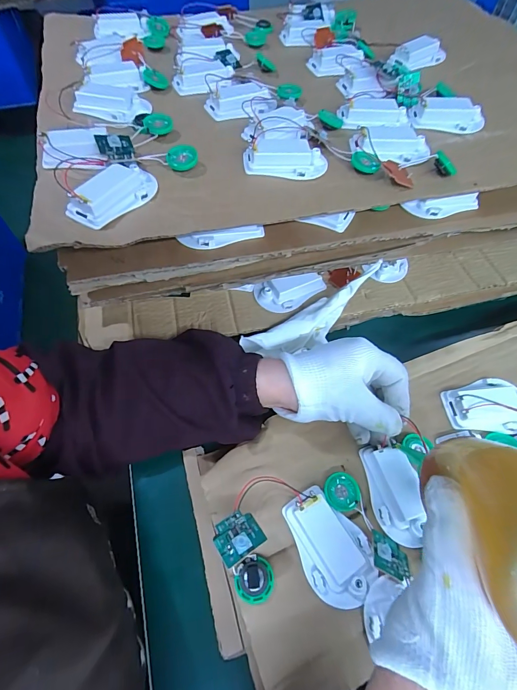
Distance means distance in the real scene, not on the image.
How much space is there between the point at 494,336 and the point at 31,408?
1.398 feet

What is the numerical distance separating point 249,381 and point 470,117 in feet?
1.194

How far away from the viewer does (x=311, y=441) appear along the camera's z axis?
0.995ft

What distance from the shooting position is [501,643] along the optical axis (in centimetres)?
13.6

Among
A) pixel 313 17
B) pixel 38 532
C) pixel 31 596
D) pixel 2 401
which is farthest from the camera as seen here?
pixel 313 17

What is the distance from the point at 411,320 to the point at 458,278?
6.8cm

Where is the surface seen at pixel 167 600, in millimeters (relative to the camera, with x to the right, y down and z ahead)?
(-74, 208, 282)

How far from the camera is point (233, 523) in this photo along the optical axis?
245mm

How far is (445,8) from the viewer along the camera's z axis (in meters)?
0.554

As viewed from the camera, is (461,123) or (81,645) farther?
(461,123)

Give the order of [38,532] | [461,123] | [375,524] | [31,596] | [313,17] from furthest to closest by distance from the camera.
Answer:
[313,17], [461,123], [375,524], [38,532], [31,596]

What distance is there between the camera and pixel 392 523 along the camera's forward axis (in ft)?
0.887

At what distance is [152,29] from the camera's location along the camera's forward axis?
0.478m

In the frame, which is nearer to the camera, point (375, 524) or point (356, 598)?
point (356, 598)

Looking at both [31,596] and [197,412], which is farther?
[197,412]

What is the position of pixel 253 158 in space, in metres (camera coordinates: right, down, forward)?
(-0.005, -0.172, 0.320)

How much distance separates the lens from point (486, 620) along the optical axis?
0.139 meters

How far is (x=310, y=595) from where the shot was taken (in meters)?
0.252

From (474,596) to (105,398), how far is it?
25.9 centimetres

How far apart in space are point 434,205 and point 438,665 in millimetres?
341

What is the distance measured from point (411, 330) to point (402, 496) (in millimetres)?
201

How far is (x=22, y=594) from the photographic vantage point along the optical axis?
0.178 meters

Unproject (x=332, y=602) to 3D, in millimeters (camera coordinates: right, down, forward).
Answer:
(52, 183, 246)
